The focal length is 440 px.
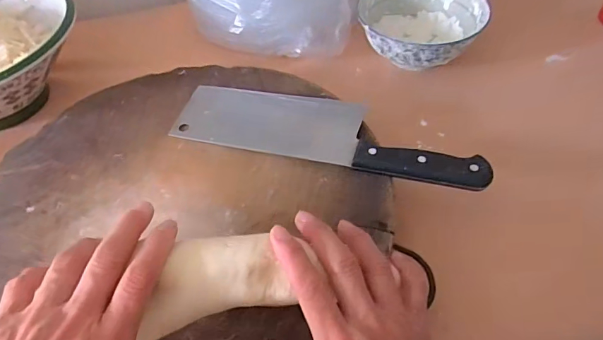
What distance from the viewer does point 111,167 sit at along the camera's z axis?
40.2cm

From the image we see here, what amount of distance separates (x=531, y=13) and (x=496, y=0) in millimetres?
60

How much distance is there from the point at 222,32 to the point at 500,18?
0.431m

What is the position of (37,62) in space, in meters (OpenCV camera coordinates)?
(-0.260, -0.106, 0.430)

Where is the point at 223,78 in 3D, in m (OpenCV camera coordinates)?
(-0.085, -0.099, 0.473)

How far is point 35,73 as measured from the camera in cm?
44.5

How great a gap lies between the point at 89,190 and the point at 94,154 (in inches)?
1.65

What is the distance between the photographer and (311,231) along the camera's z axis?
0.927 feet

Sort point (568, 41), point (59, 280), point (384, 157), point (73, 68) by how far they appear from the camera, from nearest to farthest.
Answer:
point (59, 280) < point (384, 157) < point (568, 41) < point (73, 68)

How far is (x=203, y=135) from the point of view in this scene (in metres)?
0.424

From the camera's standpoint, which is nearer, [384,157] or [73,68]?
[384,157]

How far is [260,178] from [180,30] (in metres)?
0.411

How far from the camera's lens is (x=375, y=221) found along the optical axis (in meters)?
0.349

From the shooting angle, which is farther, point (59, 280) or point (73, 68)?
point (73, 68)

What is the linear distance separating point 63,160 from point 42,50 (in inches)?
4.61

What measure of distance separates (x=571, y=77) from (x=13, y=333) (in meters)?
0.657

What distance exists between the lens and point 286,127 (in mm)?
424

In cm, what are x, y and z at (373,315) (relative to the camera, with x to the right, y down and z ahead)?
(4.3, 8.6, 25.7)

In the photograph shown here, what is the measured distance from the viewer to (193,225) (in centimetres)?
35.5

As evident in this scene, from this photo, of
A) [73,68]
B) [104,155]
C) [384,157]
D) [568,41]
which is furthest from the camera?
[73,68]

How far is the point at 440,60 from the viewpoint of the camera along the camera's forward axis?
1.602 ft

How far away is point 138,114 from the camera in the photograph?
44.9 cm

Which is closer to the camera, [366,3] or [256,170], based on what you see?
[256,170]
